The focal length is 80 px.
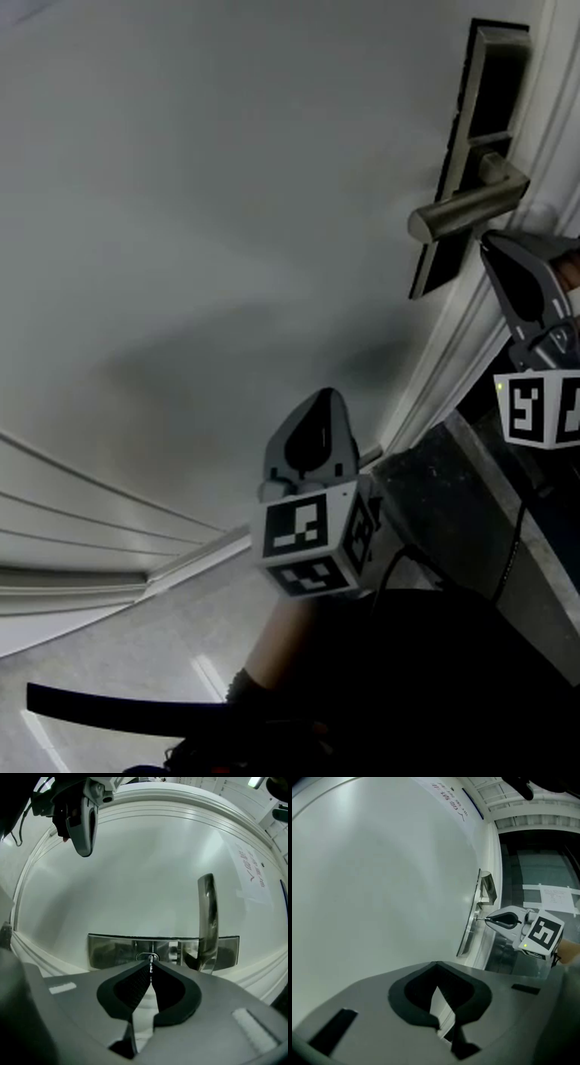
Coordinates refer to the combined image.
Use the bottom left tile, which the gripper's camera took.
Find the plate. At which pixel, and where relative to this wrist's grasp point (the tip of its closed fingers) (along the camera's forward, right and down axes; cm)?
(105, 949), offset (5.7, -8.6, 0.6)

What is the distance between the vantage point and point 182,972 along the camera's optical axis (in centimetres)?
7.7

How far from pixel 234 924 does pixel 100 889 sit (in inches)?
12.91

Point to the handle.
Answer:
(207, 917)

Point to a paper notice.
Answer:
(251, 872)

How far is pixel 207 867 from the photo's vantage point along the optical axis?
152mm

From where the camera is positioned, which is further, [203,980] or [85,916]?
[85,916]

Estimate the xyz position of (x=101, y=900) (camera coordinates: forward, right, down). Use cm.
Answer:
(17.9, -9.5, -4.5)

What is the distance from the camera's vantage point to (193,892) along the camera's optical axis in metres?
0.155

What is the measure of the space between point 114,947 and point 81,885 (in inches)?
7.08

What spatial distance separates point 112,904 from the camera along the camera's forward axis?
17.5 centimetres

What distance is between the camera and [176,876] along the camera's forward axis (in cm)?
16.1

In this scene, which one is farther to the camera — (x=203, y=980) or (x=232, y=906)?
(x=232, y=906)

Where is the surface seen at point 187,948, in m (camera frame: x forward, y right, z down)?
(0.141, 0.080, 0.052)

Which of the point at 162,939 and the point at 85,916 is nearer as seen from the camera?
the point at 162,939

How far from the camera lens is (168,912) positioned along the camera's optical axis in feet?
0.525

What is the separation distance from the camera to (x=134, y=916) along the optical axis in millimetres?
168

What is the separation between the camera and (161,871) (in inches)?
6.53

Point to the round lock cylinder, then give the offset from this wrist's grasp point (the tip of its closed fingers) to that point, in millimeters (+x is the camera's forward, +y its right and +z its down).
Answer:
[143,957], offset (44, -9, 16)

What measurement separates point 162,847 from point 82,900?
0.766 ft

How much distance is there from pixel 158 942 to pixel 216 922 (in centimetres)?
10.0
